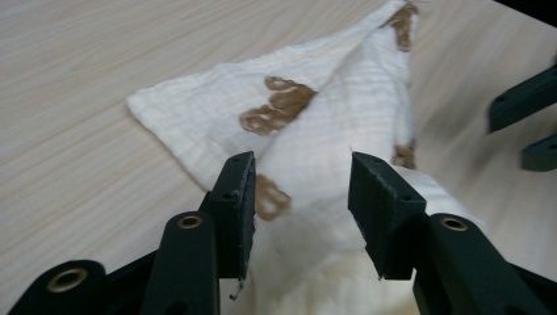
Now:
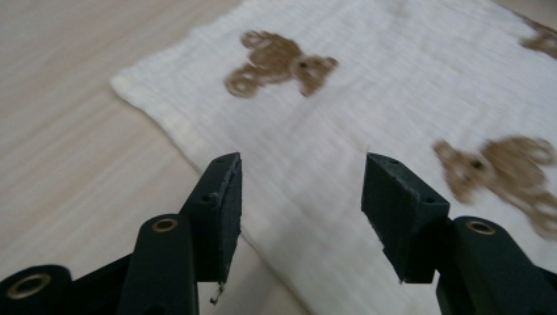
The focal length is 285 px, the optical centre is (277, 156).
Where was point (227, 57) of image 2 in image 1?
[244, 93]
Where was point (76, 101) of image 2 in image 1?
[88, 113]
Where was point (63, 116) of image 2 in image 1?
[72, 125]
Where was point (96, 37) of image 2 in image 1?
[118, 54]
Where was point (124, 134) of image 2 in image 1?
[131, 153]
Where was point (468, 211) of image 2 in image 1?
hidden
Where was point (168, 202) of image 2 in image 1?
hidden
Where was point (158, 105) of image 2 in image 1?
[170, 129]
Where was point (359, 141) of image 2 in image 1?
hidden
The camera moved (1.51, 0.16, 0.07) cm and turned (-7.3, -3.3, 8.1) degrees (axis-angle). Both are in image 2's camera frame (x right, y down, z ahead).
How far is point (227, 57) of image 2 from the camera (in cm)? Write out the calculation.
Same point in image 1: (244, 93)
Lens distortion: small
Without the rotation = (244, 93) rotated by (7.3, 3.3, -8.1) degrees = (248, 59)
Parallax in x = 248 − 227 = 21 px
Pixels from centre = 248 − 277 = -29 px
Depth = (focal length × move right − pixels from centre × move ahead) ÷ parallax = (285 × 1.51 − (-29) × 0.07) ÷ 21 = (430.35 − (-2.03)) ÷ 21 = 432.38 ÷ 21 = 20.6 cm
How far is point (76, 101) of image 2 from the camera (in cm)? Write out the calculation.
Same point in image 1: (88, 113)
Lens distortion: small
Without the rotation = (88, 113) rotated by (7.3, 3.3, -8.1) degrees = (101, 103)
Parallax in x = 101 − 76 = 25 px
Pixels from centre = 101 − 277 = -176 px
Depth = (focal length × move right − pixels from centre × move ahead) ÷ parallax = (285 × 1.51 − (-176) × 0.07) ÷ 25 = (430.35 − (-12.32)) ÷ 25 = 442.67 ÷ 25 = 17.7 cm
